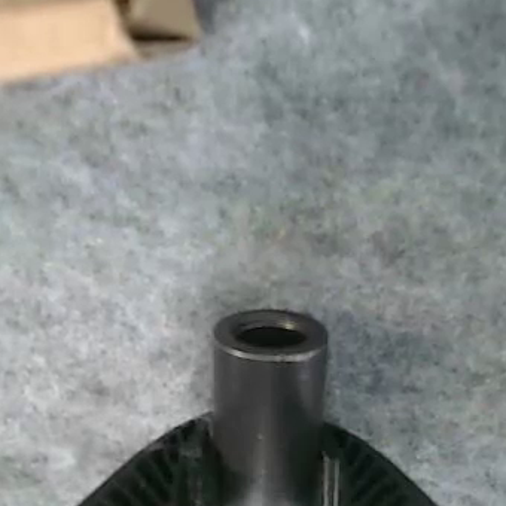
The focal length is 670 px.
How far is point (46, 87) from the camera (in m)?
0.104
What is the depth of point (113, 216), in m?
0.111
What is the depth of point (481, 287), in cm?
11.3
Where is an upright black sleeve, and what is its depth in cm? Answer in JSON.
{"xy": [268, 407], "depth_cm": 10.2}
